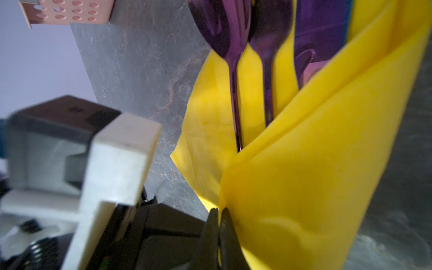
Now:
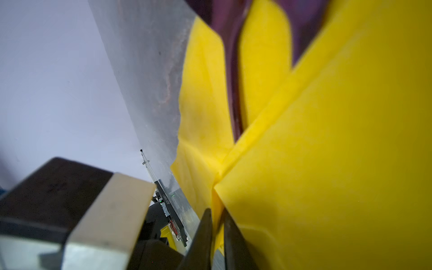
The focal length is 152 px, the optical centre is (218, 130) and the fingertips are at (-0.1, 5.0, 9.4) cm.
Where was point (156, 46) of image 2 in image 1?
[162, 67]
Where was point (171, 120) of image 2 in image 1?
[170, 120]
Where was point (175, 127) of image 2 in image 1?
[175, 125]
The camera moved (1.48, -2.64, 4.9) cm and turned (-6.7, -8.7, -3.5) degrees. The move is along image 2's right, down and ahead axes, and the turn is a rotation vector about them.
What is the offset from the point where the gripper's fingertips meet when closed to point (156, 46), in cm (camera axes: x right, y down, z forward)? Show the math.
Match in image 1: (162, 67)
Lens distortion: small
Corrected for the turn = (162, 67) rotated by (6.7, 8.7, 3.5) degrees = (189, 46)
Disparity in x = 189 - 156 = 33 px
Pixels from centre = 189 - 218 = -29 px
Depth = (focal length × move right - pixels from centre × move ahead) / disparity = (152 × 1.48 - (-29) × 4.9) / 33 = (224.96 - (-142.1)) / 33 = 367.06 / 33 = 11.1 cm
Right of the camera ≈ -4.6 cm
Down from the camera ≈ -5.7 cm
From the fingertips = (right, down, depth) - fingertips = (-4.6, -5.7, 11.1) - (-0.1, 5.0, 9.4) = (-4.5, -10.7, 1.7) cm
Between the fingers? no
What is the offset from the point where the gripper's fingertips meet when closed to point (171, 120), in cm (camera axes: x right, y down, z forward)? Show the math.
Match in image 1: (170, 120)
Lens distortion: small
Corrected for the turn = (170, 120) rotated by (6.7, 8.7, 3.5) degrees = (195, 100)
Disparity in x = 195 - 171 = 24 px
Pixels from centre = 195 - 218 = -23 px
Depth = (focal length × move right - pixels from centre × move ahead) / disparity = (152 × 1.48 - (-23) × 4.9) / 24 = (224.96 - (-112.7)) / 24 = 337.66 / 24 = 14.1 cm
Right of the camera = (x - centre x) × depth / focal length = (171 - 218) × 14.1 / 152 = -4.4 cm
Down from the camera = (y - centre y) × depth / focal length = (120 - 130) × 14.1 / 152 = -0.9 cm
From the fingertips = (right, down, depth) - fingertips = (-4.4, -0.9, 14.1) - (-0.1, 5.0, 9.4) = (-4.3, -5.9, 4.7) cm
Between the fingers? no
